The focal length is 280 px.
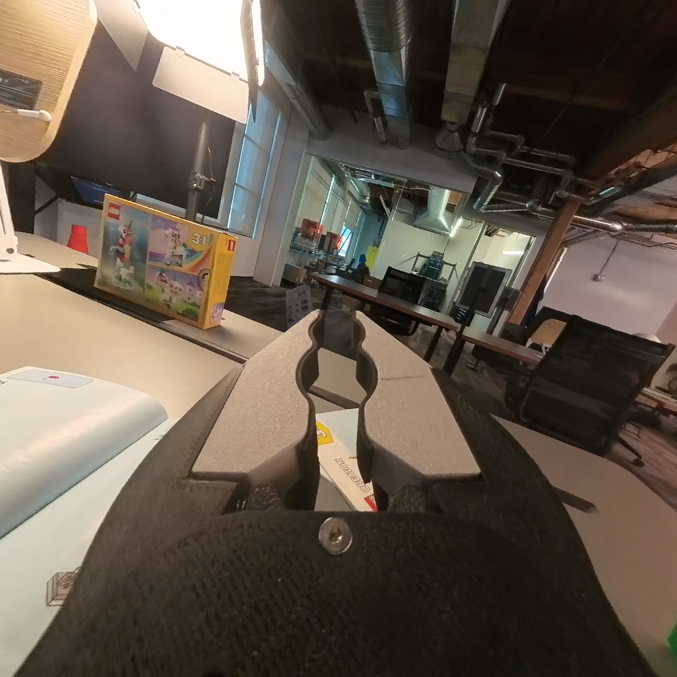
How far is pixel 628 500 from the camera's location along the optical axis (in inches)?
12.89

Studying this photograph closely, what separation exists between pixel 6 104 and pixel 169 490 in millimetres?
546

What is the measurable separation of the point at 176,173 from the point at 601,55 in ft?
12.99

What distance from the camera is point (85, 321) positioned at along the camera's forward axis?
33.3 centimetres

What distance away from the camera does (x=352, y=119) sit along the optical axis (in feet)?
15.11

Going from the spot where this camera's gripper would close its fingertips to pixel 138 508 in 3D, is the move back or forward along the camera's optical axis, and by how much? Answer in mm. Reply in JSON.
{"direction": "back", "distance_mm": 95}

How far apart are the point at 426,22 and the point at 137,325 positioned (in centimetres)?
391.4

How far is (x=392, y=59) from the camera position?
262.8 centimetres

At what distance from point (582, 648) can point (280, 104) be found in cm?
585.0

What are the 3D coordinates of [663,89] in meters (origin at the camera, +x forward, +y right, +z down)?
(2.692, 3.076, -2.364)

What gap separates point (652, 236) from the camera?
4687 millimetres

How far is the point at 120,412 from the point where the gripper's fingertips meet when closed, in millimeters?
170

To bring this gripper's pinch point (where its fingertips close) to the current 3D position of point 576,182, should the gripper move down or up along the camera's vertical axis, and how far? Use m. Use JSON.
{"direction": "up", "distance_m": 2.101}

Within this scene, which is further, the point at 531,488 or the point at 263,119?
the point at 263,119

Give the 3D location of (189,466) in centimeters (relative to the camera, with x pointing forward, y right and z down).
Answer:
(6.6, -3.4, 3.0)

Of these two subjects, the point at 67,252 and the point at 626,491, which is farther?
the point at 67,252

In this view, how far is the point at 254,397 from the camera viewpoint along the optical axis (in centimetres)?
8.4

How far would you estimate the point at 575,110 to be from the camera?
330.8 centimetres

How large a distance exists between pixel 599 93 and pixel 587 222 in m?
1.79

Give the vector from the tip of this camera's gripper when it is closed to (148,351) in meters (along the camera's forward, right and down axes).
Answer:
(0.162, -0.210, 0.028)

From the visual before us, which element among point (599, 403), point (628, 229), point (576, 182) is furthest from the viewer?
point (628, 229)

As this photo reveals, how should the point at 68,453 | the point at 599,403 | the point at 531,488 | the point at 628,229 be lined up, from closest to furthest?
the point at 531,488, the point at 68,453, the point at 599,403, the point at 628,229

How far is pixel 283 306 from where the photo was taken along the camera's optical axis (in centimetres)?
413.4

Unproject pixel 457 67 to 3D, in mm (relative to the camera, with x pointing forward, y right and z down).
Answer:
(2597, 1091, -2481)

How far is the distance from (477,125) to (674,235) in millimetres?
3730

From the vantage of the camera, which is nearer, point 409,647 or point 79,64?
point 409,647

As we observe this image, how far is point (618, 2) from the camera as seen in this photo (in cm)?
222.7
